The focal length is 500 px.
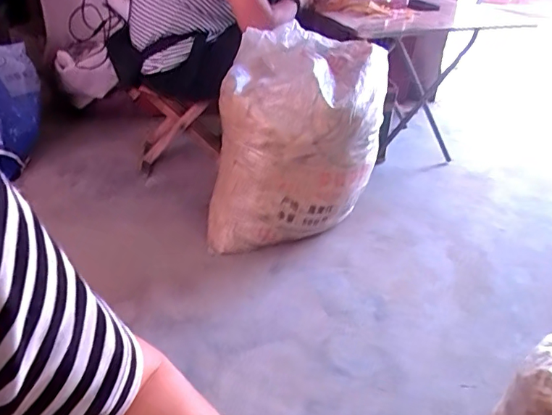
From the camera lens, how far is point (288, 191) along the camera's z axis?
1.163 meters

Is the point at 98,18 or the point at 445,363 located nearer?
the point at 445,363

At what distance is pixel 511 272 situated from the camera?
123.1cm

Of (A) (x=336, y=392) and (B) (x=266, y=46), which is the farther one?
(B) (x=266, y=46)

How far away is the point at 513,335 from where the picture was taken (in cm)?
105.1

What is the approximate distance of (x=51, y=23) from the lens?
2.191 m

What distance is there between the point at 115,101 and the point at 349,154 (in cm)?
91.0

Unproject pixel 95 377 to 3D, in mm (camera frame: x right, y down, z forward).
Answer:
(-95, 90, 262)

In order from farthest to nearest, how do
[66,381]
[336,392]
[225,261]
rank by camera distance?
[225,261] → [336,392] → [66,381]

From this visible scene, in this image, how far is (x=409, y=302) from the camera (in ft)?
3.640

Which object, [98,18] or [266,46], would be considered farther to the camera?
[98,18]

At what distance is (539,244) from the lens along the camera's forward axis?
135.3cm

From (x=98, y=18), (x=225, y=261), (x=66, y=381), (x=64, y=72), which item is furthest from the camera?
(x=64, y=72)

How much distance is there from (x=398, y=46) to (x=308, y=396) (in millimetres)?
917

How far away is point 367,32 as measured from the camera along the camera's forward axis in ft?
3.972

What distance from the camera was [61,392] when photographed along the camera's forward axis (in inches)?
9.81

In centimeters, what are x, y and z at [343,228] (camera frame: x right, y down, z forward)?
(18.1, 5.5, 132.2)

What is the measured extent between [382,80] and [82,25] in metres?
0.887

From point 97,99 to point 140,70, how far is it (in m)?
0.422

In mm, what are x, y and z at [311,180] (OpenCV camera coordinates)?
(82, -63, 1156)

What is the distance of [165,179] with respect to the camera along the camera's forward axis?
1.483 m

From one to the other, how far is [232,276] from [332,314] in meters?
0.240

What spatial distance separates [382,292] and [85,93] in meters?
1.209
